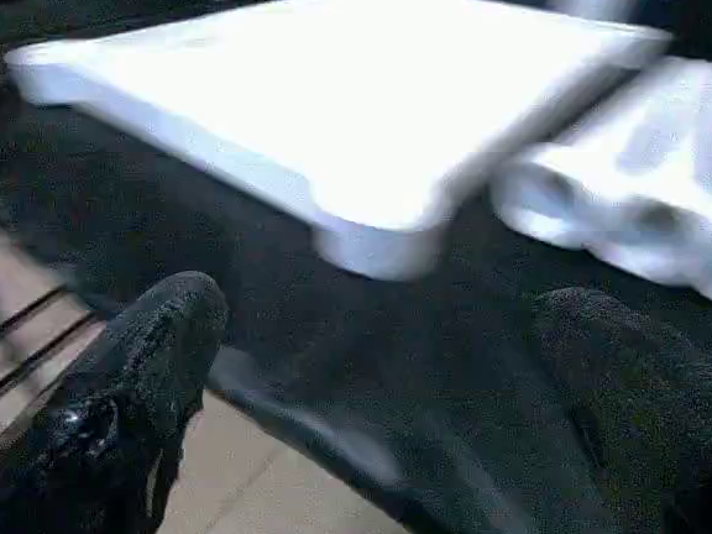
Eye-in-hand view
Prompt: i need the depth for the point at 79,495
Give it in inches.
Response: 2.3 in

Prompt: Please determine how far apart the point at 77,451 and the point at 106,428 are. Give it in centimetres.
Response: 0.5 cm

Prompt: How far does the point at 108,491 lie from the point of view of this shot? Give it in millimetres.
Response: 61 mm

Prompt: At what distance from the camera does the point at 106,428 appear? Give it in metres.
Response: 0.061 m

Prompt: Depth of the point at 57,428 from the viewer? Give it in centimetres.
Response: 5.7 cm

